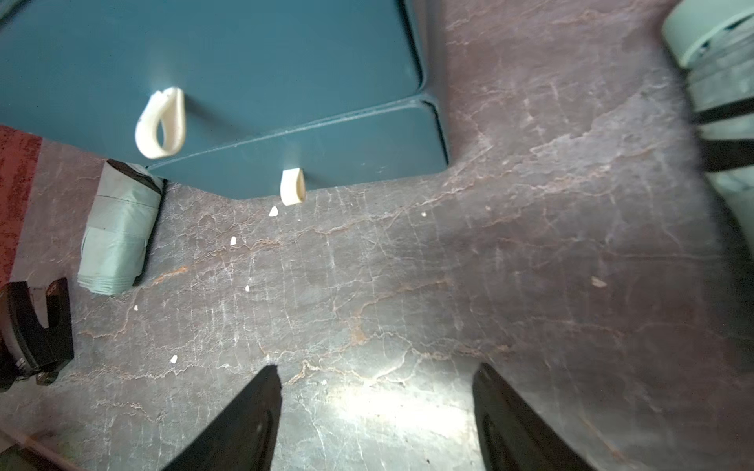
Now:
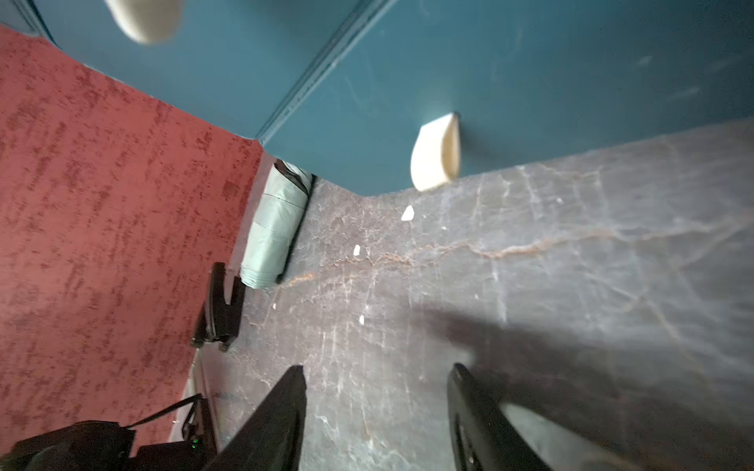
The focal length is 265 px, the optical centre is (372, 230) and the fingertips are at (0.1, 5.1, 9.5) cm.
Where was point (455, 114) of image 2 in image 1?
[301, 168]
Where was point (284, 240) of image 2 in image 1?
[140, 241]
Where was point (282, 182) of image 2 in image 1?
[129, 183]
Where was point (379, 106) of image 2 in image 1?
[260, 162]
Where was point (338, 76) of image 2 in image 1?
[236, 149]
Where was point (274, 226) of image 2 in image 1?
[127, 229]
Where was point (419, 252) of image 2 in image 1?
[285, 236]
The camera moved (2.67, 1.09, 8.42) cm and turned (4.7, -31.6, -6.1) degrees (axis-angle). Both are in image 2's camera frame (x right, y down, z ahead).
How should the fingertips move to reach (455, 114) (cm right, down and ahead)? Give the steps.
In image 1: (301, 168)
Lens distortion: small
Without the rotation = (301, 168) rotated by (-4.7, 31.6, 6.1) degrees = (457, 191)
Shift in y = 191 - 114 = 77 px
Pixels from centre = 191 - 230 = -39 px
Depth = (focal length * move down - pixels from centre * move ahead) / shift = (265 * 1.09 - (-39) * 8.42) / 77 = (288.85 - (-328.38)) / 77 = 617.23 / 77 = 8.0 cm
Right of the camera: about 2.5 cm
Down from the camera: about -3.3 cm
From the fingertips = (right, down, depth) - fingertips = (2.5, -3.3, 8.0) - (0.1, 5.1, 9.5) = (2.4, -8.4, -1.5) cm
Between the fingers? no
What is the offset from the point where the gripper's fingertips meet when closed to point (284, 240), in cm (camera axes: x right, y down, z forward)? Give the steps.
In image 1: (140, 241)
Lens distortion: small
Without the rotation = (140, 241) rotated by (-4.7, 31.6, 6.1) degrees = (326, 246)
Shift in x = 326 - 284 = 42 px
Pixels from centre = 326 - 372 = -46 px
Depth = (focal length * move right - pixels from centre * move ahead) / shift = (265 * 2.67 - (-46) * 8.42) / 42 = (707.55 - (-387.32)) / 42 = 1094.87 / 42 = 26.1 cm
Right of the camera: about -8.7 cm
Down from the camera: about 0.8 cm
From the fingertips = (right, down, depth) - fingertips = (-8.7, 0.8, 26.1) - (0.1, 5.1, 9.5) = (-8.8, -4.3, 16.6) cm
Between the fingers? no
